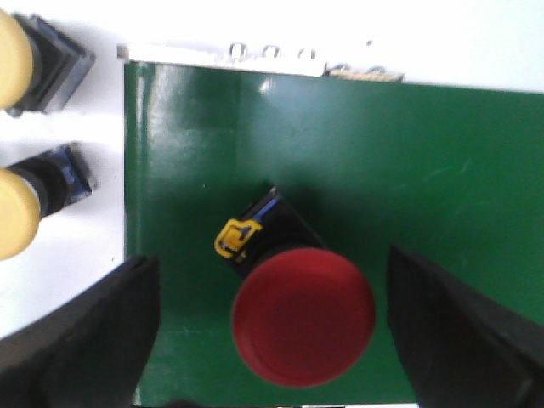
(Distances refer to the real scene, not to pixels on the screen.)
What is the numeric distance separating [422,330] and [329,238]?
0.085 meters

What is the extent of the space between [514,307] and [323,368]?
132 mm

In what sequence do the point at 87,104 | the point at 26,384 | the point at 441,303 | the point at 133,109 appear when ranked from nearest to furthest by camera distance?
the point at 26,384 → the point at 441,303 → the point at 133,109 → the point at 87,104

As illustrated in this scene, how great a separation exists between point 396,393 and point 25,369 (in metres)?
0.187

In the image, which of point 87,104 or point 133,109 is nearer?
point 133,109

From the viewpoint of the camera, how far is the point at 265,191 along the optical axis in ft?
0.573

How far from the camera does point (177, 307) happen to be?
18.2 cm

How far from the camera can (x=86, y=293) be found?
0.291 ft

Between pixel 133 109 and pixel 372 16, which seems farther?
pixel 372 16

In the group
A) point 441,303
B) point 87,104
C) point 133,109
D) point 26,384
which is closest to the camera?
point 26,384

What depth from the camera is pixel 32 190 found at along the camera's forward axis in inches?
6.59

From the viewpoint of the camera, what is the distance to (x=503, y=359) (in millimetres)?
68

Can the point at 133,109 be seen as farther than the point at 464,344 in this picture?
Yes

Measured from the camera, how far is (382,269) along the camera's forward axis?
18.9 centimetres

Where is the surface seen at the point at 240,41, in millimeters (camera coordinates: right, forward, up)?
(-18, 225, 78)

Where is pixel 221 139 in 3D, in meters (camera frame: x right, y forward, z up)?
(-0.021, 0.168, 0.018)

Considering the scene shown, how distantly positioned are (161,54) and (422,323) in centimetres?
12.6

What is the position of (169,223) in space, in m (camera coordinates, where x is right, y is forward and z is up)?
(-0.043, 0.174, -0.016)

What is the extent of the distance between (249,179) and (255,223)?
25 mm

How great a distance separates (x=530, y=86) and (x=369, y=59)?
101 mm

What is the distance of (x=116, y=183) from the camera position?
23.7 cm

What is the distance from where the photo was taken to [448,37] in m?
0.238

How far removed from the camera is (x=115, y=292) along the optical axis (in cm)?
9.1
